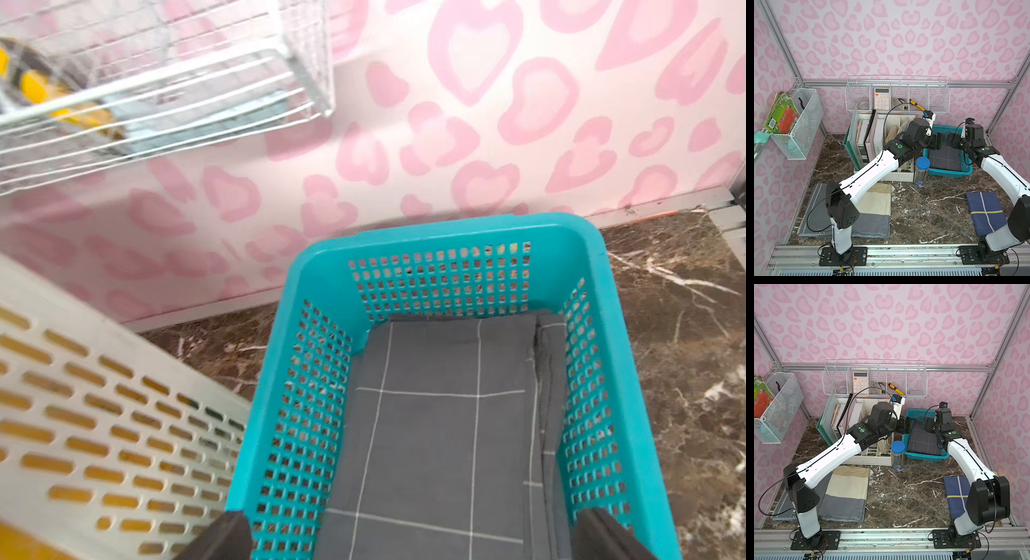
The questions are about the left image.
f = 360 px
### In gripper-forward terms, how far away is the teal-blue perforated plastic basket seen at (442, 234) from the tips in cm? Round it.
25 centimeters

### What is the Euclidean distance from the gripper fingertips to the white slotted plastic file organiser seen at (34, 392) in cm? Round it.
22 centimeters

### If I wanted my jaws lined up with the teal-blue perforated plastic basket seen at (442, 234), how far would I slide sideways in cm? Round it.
right 3 centimeters

